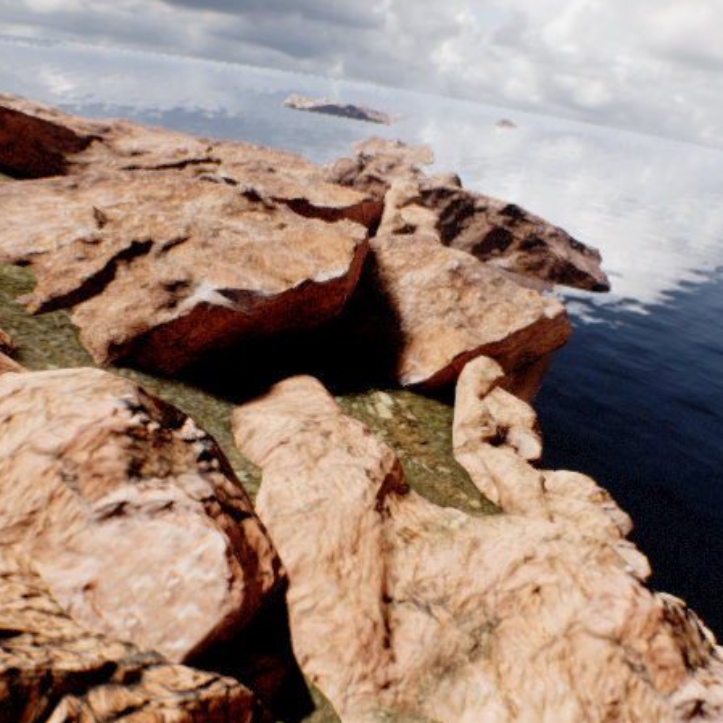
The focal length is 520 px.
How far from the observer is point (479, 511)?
3620 cm

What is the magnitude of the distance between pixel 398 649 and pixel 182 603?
10.2 meters

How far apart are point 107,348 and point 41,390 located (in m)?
12.5

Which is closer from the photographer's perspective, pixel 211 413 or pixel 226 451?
pixel 226 451

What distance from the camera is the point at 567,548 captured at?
2570 cm

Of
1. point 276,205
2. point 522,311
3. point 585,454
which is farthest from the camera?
point 276,205

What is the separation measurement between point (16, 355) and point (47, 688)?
25.9 metres

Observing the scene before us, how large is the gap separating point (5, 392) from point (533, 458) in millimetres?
37754

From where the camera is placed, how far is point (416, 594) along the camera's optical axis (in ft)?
81.2

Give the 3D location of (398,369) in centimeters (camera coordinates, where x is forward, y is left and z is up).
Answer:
(5188, -369, -96)

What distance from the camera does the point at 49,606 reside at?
17186 mm

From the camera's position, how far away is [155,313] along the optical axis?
3707cm

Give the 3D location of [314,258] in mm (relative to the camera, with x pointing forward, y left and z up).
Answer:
(50209, 4523, 9737)

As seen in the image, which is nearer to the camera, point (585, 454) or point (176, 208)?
point (585, 454)

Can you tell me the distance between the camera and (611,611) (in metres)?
23.0

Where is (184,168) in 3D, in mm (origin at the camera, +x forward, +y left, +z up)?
(78195, 26403, 28465)

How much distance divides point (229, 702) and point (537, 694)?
12840 mm

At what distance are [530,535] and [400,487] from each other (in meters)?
8.35

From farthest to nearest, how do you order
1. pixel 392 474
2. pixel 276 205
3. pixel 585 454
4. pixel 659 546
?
pixel 276 205 → pixel 585 454 → pixel 659 546 → pixel 392 474

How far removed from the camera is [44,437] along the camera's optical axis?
853 inches

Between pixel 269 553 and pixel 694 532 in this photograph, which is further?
pixel 694 532

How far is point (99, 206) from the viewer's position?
183 feet

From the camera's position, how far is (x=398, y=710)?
65.9ft
